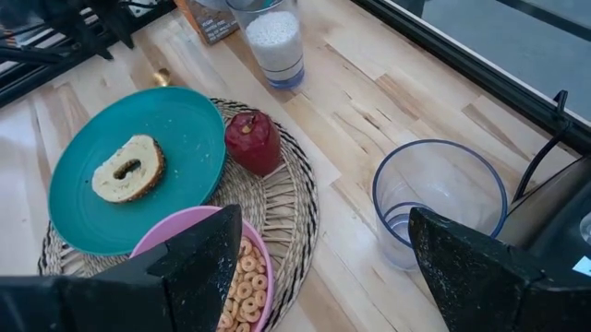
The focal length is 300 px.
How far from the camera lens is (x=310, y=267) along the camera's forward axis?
1.107 feet

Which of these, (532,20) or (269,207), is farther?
(532,20)

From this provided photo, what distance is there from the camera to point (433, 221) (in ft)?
0.296

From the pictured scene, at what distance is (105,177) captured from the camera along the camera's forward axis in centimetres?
40.4

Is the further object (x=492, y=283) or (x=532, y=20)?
(x=532, y=20)

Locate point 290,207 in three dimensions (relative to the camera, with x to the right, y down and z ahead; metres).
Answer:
(-0.012, 0.049, 0.371)

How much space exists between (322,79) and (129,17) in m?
0.442

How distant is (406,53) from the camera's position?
457 mm

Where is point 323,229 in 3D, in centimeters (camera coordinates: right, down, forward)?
(2.8, 7.2, 35.5)

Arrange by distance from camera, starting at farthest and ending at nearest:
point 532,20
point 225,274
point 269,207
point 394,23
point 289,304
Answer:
point 532,20 → point 394,23 → point 269,207 → point 289,304 → point 225,274

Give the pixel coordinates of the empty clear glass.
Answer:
(440, 199)

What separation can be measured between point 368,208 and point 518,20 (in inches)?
68.65

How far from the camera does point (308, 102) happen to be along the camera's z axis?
1.466 feet

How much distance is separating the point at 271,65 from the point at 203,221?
0.367 meters

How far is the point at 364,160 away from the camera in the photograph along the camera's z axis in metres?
0.387

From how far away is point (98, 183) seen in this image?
403mm

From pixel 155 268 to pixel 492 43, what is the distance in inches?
72.09

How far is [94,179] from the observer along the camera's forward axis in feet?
1.335
